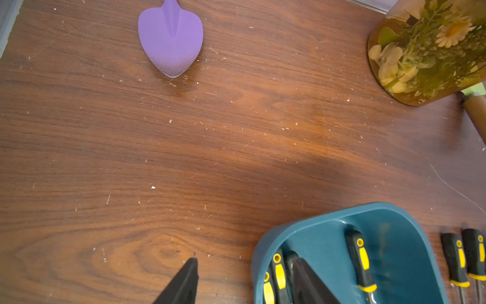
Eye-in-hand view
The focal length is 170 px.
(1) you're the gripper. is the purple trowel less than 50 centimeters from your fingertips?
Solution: Yes
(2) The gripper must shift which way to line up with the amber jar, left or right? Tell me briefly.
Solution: Right, as far as I can tell.
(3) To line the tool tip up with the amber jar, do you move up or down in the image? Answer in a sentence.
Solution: Go up.
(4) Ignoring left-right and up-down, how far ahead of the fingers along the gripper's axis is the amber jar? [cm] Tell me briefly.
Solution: 18.5 centimeters more.
